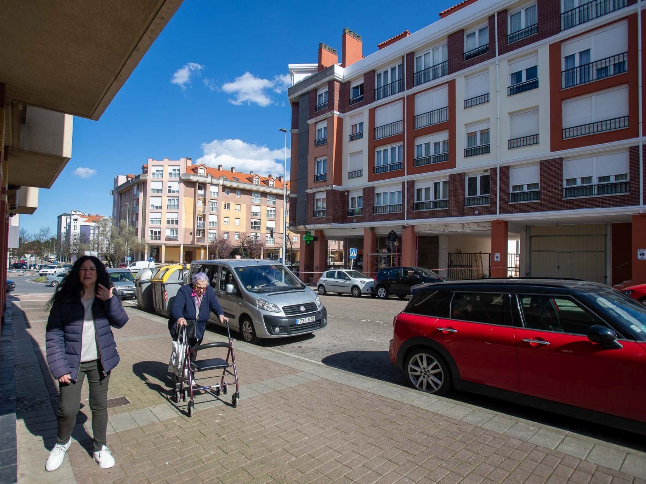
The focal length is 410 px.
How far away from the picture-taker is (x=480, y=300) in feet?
16.6

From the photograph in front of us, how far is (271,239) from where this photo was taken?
232 feet

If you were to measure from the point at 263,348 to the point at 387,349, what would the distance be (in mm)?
2506

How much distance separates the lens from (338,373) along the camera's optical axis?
20.0ft

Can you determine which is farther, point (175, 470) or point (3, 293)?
point (3, 293)

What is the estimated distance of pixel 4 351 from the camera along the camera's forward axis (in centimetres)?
652

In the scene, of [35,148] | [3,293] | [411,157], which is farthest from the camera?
[411,157]

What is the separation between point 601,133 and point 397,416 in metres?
20.4

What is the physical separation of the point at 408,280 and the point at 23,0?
18.3 m

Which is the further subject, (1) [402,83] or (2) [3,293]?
(1) [402,83]

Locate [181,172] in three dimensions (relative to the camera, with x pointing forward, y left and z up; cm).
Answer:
(6586, 2290, 1130)

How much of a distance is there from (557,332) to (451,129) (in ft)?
74.1

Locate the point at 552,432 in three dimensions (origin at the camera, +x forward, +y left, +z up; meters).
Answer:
(3.98, -2.23, -1.86)

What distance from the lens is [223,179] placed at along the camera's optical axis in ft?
219

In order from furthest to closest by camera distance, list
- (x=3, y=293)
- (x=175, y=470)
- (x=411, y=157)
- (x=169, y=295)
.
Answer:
(x=411, y=157) → (x=169, y=295) → (x=3, y=293) → (x=175, y=470)

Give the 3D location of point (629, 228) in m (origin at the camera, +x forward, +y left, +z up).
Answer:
(20.52, -15.37, 0.69)

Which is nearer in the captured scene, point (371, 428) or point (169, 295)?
point (371, 428)

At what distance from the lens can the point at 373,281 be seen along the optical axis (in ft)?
72.8

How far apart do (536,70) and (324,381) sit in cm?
2219

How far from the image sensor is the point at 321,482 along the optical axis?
10.4 ft

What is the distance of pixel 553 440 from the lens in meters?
3.81

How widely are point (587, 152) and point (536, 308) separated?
1877 cm

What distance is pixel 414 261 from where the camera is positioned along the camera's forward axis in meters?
26.5
